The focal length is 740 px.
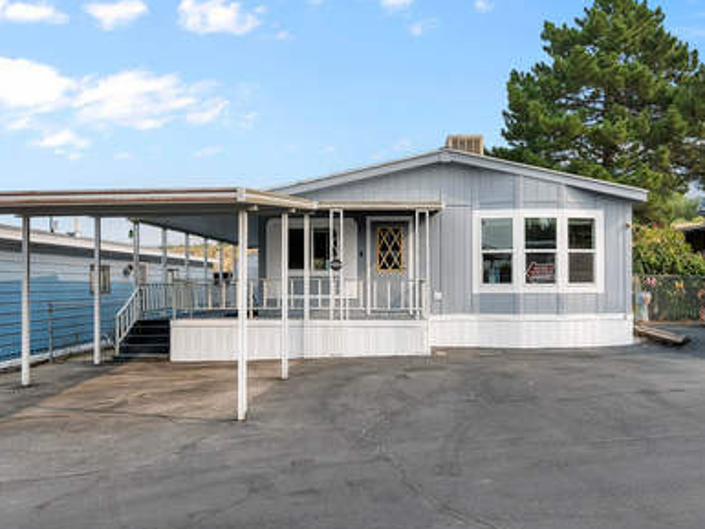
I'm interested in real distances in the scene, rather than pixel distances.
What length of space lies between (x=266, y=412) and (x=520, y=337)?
662cm

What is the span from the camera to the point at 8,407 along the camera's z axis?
10.3 meters

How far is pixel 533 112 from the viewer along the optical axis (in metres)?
27.4

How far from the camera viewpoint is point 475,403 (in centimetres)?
904

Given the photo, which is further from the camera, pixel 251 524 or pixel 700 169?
pixel 700 169

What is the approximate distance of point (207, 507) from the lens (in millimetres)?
5797

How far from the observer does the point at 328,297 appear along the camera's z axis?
14.6 metres

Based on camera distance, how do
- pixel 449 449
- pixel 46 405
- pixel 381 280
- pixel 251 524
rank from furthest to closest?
1. pixel 381 280
2. pixel 46 405
3. pixel 449 449
4. pixel 251 524

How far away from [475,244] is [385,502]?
9.07 m

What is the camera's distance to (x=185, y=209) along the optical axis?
8974mm

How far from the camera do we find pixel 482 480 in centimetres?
615

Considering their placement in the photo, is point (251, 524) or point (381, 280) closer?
point (251, 524)

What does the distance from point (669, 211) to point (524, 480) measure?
26098mm

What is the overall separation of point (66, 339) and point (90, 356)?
108cm

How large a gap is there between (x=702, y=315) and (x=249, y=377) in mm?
11760

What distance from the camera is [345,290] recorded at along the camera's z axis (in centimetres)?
1427

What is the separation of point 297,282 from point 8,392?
5552mm

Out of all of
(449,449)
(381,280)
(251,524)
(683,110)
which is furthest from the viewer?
(683,110)

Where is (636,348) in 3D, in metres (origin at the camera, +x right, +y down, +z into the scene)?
(5.39, 1.60, 13.80)

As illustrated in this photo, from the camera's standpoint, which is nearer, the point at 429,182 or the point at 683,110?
the point at 429,182

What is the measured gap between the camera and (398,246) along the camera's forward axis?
14643mm

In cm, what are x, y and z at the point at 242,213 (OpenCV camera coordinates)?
(-128, -61, 869)

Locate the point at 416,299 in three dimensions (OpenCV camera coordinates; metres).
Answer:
(1.23, 0.66, 14.09)
